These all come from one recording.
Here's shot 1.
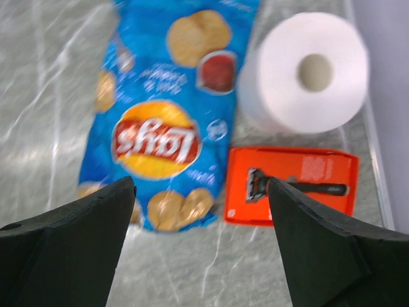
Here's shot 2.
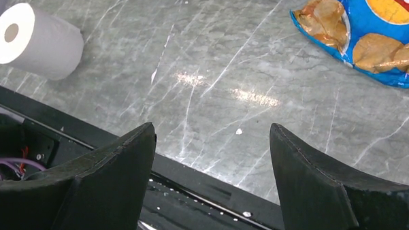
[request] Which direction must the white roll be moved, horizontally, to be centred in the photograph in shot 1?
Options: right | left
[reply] left
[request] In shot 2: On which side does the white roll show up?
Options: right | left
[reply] left
